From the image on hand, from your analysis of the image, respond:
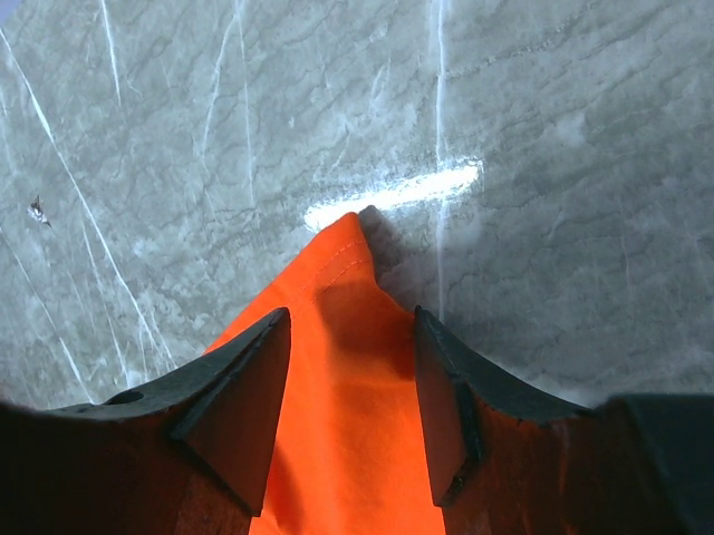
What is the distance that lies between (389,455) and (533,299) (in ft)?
0.272

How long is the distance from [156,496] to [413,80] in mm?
119

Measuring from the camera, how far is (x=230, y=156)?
0.172m

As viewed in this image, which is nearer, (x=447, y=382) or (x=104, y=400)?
(x=447, y=382)

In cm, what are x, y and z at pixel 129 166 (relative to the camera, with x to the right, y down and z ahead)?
(-11.0, -4.6, 20.2)

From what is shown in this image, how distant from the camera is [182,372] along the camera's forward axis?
91 mm

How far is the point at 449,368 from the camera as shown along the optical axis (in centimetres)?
9.2

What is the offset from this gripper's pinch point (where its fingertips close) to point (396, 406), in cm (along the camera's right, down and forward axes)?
(1.6, 3.3, 1.0)

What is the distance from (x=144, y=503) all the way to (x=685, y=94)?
0.134m

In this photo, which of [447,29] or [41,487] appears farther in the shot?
[447,29]

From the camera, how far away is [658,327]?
4.61 inches

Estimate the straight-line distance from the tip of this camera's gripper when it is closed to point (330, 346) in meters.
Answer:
0.017

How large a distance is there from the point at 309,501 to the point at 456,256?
136mm

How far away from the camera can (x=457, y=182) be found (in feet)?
0.433

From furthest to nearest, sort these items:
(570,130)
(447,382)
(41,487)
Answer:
(570,130) → (447,382) → (41,487)

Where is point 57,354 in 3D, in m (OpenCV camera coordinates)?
(-0.209, 0.061, 0.293)

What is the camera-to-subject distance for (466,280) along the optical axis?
139 mm

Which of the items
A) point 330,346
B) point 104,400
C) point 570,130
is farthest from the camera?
point 104,400

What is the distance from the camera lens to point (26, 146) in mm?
239

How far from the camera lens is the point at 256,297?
186mm

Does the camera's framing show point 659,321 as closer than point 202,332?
Yes

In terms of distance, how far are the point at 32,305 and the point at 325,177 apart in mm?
257

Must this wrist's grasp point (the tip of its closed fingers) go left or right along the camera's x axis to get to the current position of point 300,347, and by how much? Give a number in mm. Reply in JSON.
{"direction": "left", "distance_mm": 20}

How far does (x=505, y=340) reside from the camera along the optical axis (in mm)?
139

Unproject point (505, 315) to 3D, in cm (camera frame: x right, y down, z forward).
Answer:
(4.4, 1.6, 13.6)

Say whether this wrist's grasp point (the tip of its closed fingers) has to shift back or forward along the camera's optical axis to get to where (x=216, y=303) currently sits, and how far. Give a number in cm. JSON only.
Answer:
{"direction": "forward", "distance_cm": 5.1}

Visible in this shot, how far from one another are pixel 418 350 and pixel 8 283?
1.022 feet
